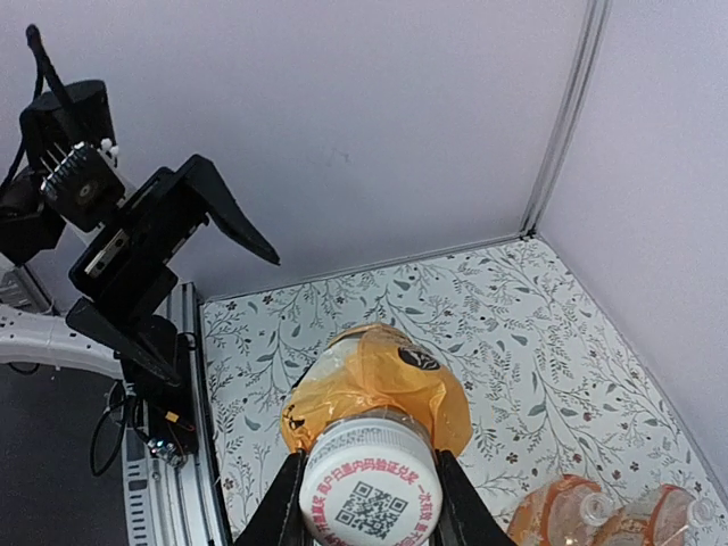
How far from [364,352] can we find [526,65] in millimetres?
645

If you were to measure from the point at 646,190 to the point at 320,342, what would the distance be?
59.9 cm

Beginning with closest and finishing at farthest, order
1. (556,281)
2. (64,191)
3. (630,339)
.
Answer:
(64,191)
(630,339)
(556,281)

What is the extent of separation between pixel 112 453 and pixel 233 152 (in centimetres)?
47.1

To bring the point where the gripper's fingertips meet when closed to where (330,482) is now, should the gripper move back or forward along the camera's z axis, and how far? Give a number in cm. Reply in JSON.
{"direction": "back", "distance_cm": 2.5}

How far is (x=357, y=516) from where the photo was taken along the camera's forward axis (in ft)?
0.222

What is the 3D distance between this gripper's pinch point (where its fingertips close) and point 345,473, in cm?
2.8

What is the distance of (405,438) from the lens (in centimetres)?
7.5

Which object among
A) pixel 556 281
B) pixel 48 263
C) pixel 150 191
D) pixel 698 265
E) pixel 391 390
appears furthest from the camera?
pixel 556 281

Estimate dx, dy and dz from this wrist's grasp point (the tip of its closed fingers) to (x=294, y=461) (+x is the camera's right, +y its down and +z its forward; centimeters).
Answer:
(-1.9, -0.6, -0.9)

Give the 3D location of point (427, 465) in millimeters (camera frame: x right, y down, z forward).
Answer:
(12, 39, 70)

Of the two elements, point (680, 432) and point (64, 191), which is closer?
point (64, 191)

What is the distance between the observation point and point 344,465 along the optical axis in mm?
69

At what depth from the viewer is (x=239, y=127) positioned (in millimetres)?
502

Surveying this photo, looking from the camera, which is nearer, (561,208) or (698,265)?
(698,265)

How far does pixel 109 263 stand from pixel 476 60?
56.6 centimetres

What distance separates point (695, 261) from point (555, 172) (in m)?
0.353

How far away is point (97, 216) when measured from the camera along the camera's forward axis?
17.8 cm

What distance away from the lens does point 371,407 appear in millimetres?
94

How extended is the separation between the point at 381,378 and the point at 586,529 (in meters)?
0.324

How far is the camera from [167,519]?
37.5cm

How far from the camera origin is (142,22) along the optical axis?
0.357m

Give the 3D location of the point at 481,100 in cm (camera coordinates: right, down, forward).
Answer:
(19.4, -28.5, 58.7)

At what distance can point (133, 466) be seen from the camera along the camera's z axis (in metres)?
0.416

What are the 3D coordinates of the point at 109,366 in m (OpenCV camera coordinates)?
(-0.303, 0.113, 0.381)

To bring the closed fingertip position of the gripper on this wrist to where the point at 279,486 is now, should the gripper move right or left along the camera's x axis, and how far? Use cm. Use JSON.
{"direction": "left", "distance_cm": 2.0}

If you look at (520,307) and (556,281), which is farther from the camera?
(556,281)
